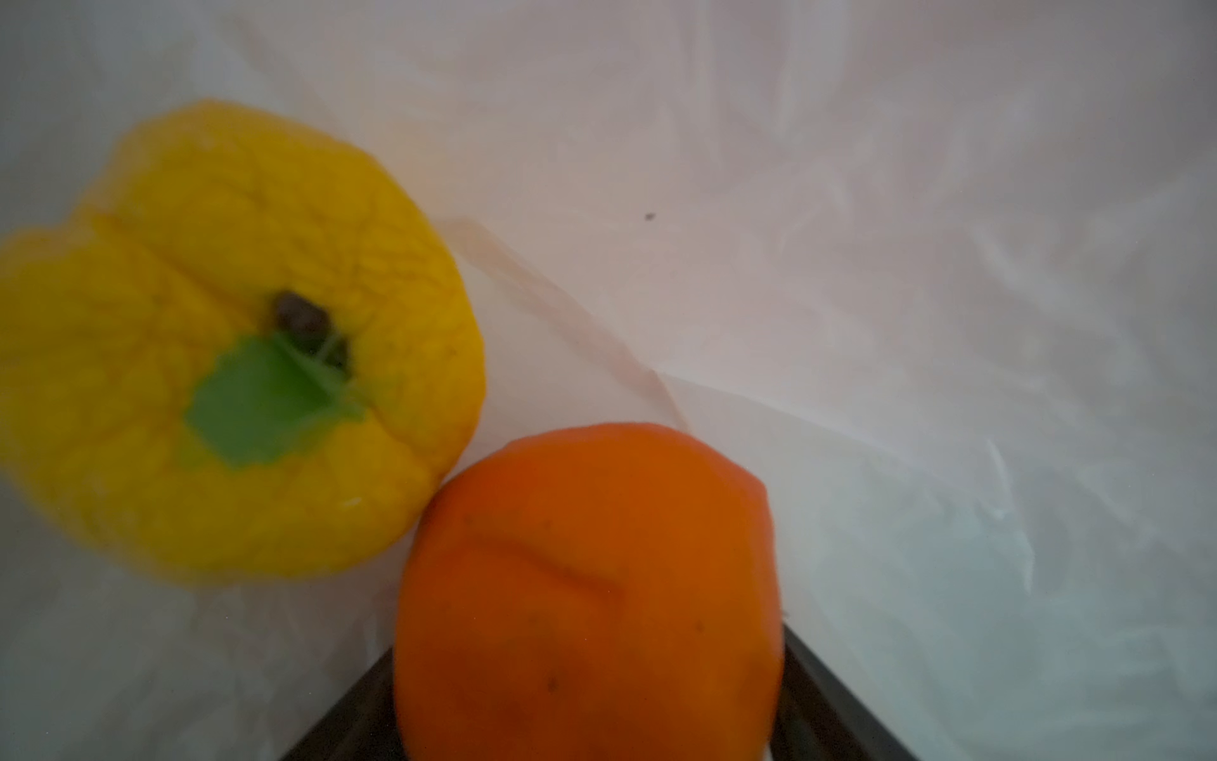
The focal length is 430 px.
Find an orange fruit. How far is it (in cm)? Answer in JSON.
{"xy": [589, 614], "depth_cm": 6.4}
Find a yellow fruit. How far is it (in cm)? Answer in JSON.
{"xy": [234, 210], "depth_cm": 5.6}
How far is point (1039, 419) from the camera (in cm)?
18.7
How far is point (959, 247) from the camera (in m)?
0.191
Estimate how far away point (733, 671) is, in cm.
6.7
